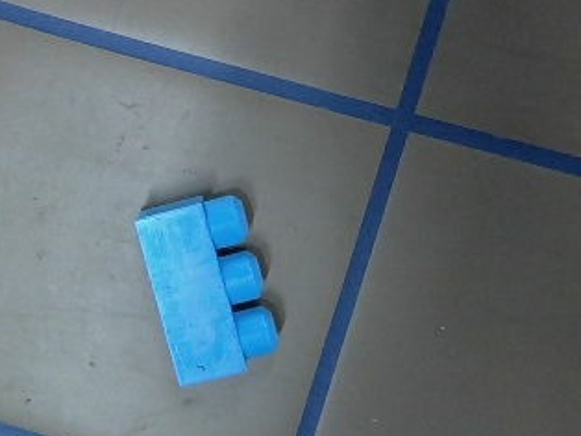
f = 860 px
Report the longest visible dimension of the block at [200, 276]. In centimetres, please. 9.7 cm.
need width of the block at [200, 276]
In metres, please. 0.057 m.
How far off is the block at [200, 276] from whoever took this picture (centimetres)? 45.6 cm.
